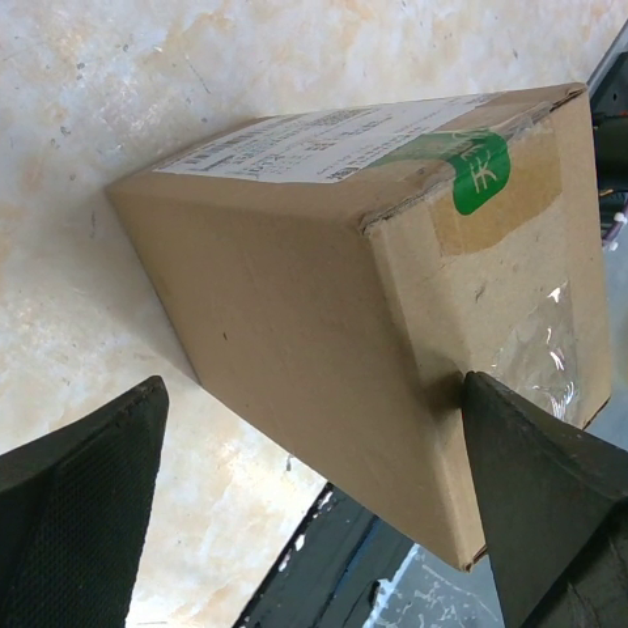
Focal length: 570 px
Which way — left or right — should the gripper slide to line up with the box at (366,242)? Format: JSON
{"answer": "right"}

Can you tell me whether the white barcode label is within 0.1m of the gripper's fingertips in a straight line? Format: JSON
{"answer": true}

